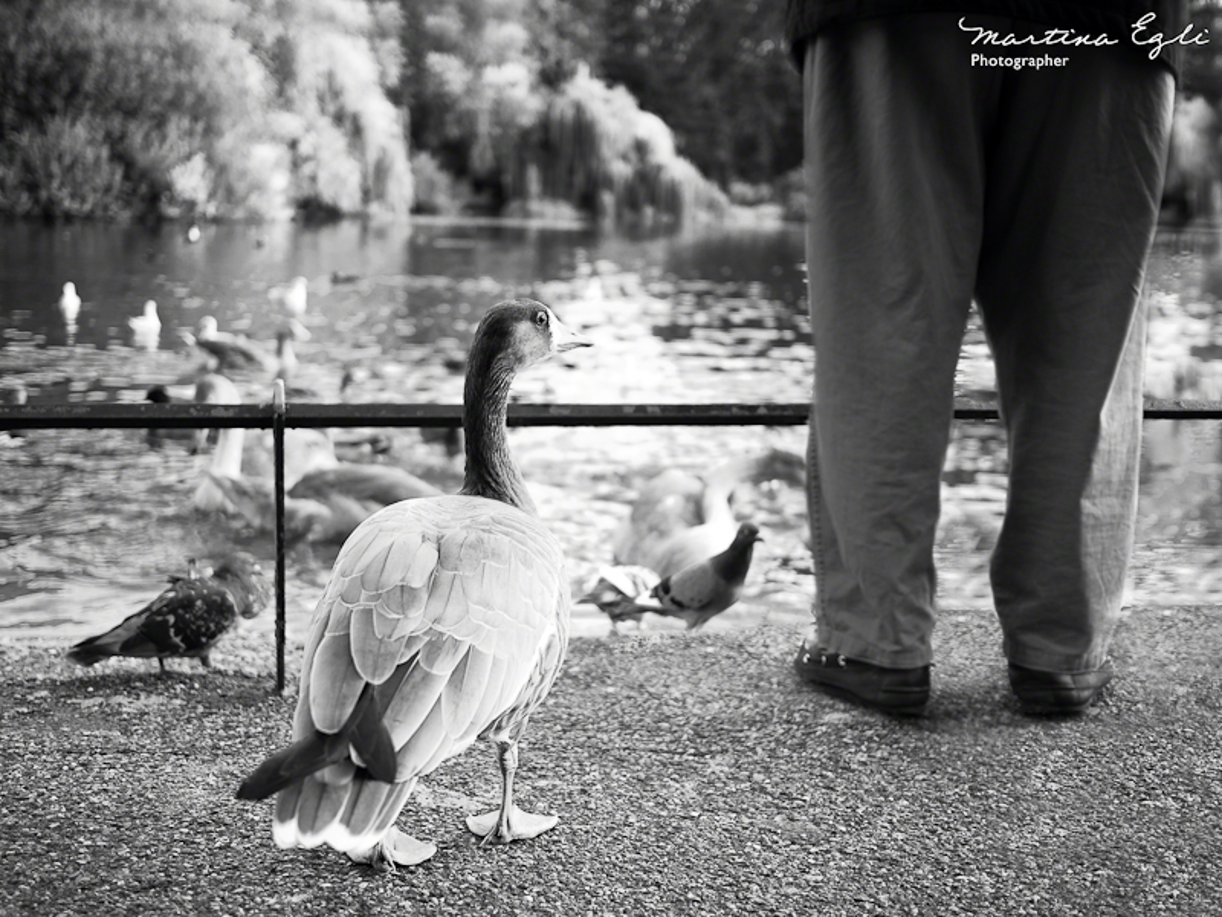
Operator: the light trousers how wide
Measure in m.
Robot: Roughly 0.38 m.
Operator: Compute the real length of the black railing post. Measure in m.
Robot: Roughly 0.38 m.
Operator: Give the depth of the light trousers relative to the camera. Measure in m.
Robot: Roughly 2.15 m.
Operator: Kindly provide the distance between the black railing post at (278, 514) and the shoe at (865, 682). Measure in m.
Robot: Roughly 0.74 m.
